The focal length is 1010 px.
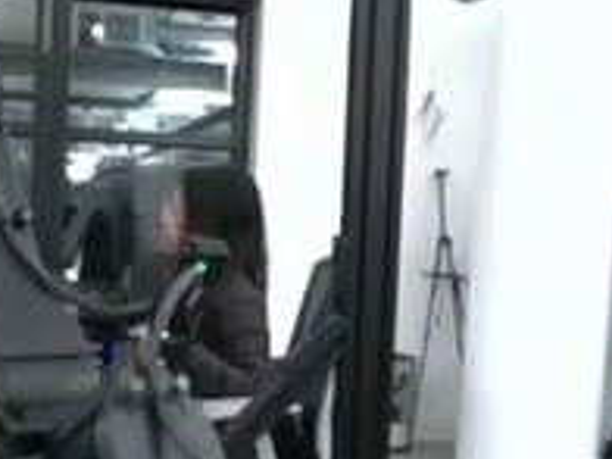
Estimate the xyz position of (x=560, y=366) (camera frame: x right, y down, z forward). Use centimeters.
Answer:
(108.9, 60.1, 443.8)

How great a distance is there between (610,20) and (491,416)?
175.1 centimetres

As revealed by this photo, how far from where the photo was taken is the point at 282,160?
4.742m

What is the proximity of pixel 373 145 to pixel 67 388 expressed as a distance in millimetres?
373

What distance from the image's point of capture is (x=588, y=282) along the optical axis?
445.4 cm

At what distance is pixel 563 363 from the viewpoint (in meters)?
4.437

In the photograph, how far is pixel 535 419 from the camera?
4437 mm

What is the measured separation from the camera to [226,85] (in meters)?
4.784

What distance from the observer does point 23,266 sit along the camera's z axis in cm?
52.0

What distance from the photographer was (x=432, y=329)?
4874 millimetres

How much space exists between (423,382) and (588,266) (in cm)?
93.7

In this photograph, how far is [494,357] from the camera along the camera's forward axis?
14.715 feet

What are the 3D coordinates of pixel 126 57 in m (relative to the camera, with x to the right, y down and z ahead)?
(-0.825, -0.771, 4.680)

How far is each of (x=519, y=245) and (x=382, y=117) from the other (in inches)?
150.05

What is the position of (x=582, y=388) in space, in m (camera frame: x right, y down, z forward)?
(1.183, 0.694, 4.432)

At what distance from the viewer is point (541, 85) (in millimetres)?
4532

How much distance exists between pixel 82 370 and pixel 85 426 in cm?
5.6
